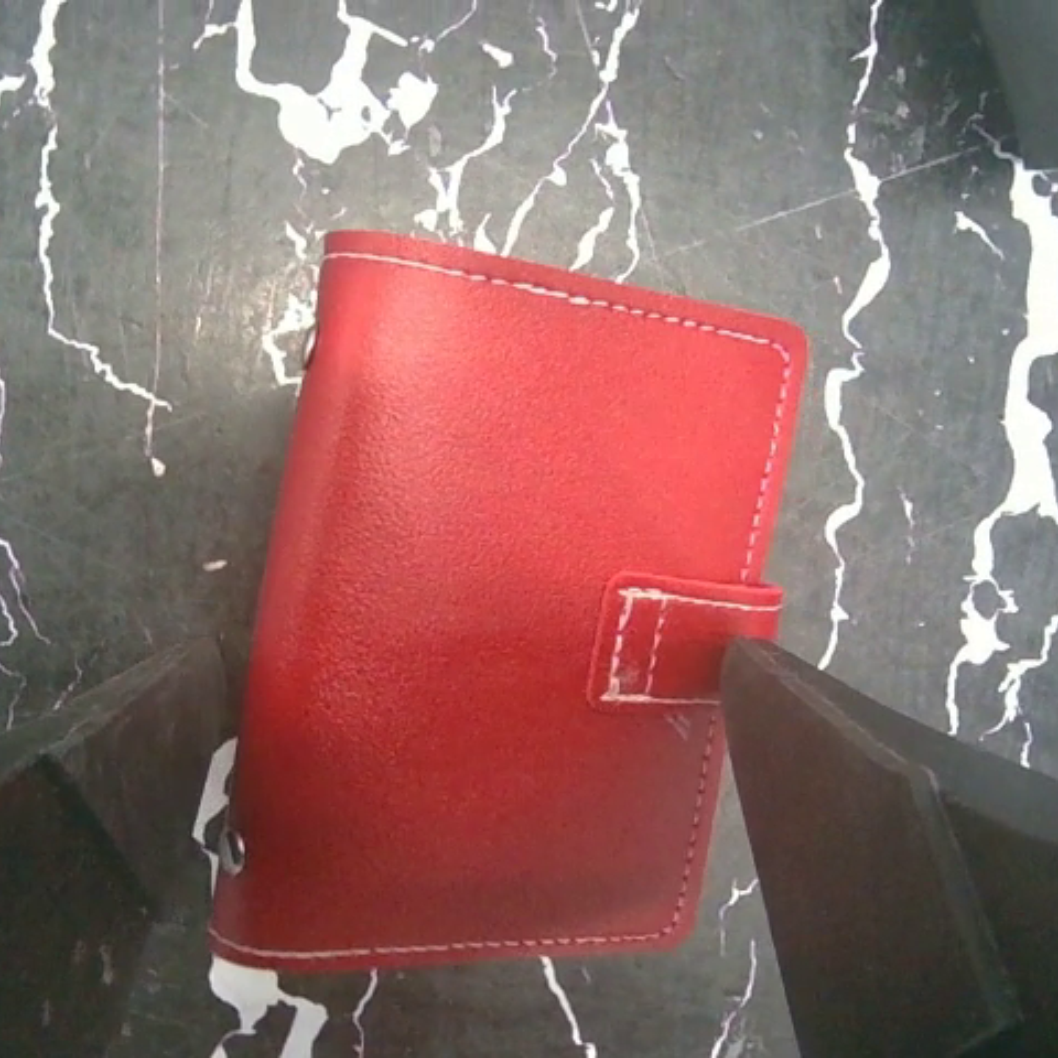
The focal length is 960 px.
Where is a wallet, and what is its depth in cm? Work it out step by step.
Position in the image: (514, 589)
Edge pixels: (454, 959), (578, 276)
Size in pixels = sqrt((578 - 454)**2 + (959 - 276)**2) = 694 px
True size ~ 10.2 cm
Depth = focal length * true size / size in pixels = 960 * 10.2 / 694 = 14.1 cm
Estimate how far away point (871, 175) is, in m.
0.162
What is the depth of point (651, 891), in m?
0.151
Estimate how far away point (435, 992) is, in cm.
16.6
